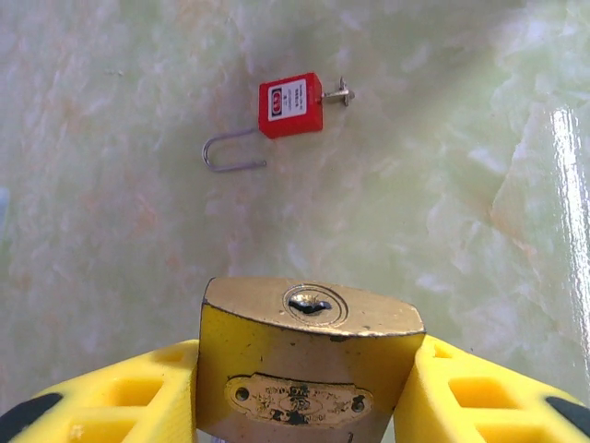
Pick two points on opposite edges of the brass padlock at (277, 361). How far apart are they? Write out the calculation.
True size ≈ 4.6 cm
Endpoints: (198, 357), (411, 369)
Size in the image = √((411 - 198)² + (369 - 357)²) = 213 px
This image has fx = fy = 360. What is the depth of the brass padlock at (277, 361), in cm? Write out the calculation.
Distance = focal length × true size / size in the image = 360 × 4.6 / 213 = 7.8 cm
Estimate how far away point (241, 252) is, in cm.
28.0
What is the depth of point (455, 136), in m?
0.24
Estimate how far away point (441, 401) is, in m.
0.06
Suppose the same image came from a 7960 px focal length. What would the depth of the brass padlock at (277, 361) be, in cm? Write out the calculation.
Distance = focal length × true size / size in the image = 7960 × 4.6 / 213 = 171.9 cm
